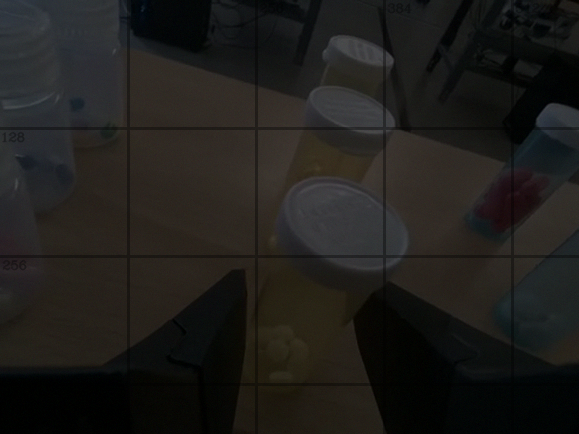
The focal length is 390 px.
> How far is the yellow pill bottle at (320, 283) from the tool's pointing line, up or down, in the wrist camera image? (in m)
up: 0.019
